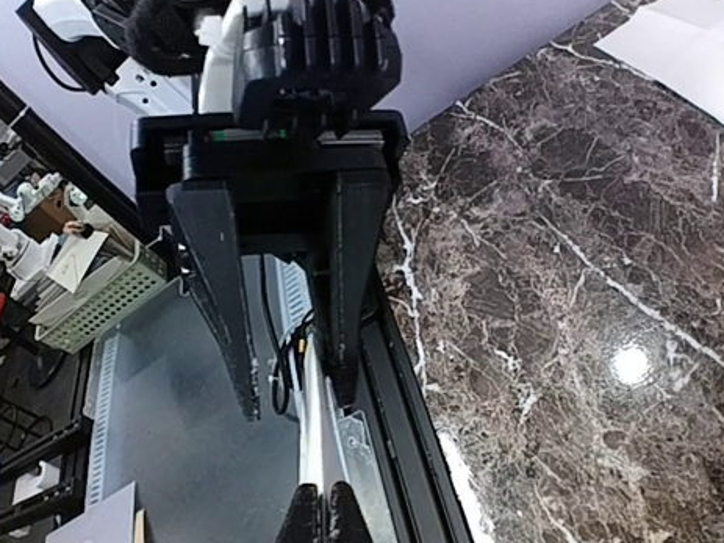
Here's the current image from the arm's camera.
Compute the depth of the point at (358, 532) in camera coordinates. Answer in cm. 8 centimeters.
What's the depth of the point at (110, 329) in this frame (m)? 0.86 meters.
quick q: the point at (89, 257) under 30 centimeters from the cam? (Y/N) N.
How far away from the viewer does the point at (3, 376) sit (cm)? 288 centimeters.
